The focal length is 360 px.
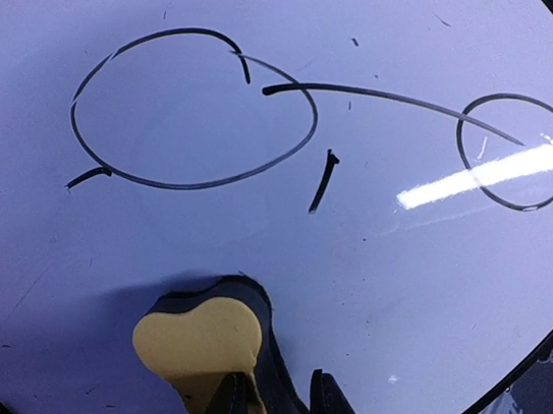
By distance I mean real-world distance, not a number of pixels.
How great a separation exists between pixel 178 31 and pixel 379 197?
75 mm

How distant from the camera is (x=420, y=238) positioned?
0.099 m

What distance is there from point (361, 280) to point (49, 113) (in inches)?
4.49

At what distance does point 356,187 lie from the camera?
0.098m

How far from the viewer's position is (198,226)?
0.339 ft

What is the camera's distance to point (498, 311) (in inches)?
4.00

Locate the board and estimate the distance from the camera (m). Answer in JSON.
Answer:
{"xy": [404, 302], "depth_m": 0.103}

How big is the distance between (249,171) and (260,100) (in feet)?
0.066

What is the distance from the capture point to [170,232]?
0.105 meters

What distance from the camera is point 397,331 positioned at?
0.105 metres

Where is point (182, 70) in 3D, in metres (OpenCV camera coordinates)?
(-0.027, -0.039, 0.096)

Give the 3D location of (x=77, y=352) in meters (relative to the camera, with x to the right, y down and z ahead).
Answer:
(-0.077, 0.056, 0.116)

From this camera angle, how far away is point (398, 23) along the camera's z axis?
0.089 m

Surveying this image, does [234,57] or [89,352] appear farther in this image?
[89,352]

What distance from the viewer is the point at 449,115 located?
0.093 m

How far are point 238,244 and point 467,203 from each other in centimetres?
6.9

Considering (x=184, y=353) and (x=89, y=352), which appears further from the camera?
(x=89, y=352)
